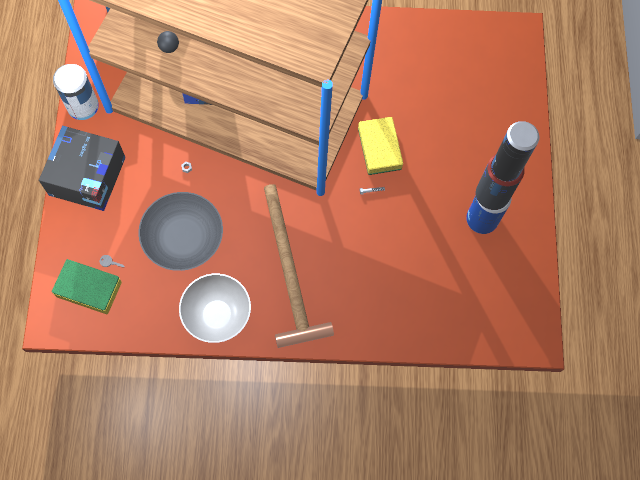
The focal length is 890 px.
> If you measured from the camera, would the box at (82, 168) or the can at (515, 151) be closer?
The can
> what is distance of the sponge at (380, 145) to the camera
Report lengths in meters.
About 1.83 m
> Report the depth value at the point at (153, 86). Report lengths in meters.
About 1.87 m
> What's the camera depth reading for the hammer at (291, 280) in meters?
About 1.73 m
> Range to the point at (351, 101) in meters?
About 1.87 m
